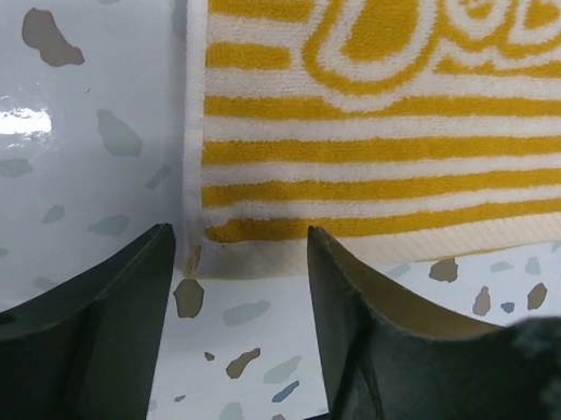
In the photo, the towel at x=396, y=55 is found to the right of the gripper.
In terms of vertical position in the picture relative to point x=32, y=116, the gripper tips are further down.
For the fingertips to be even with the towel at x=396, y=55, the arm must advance 52 mm.
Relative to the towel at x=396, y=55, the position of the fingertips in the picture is lower.
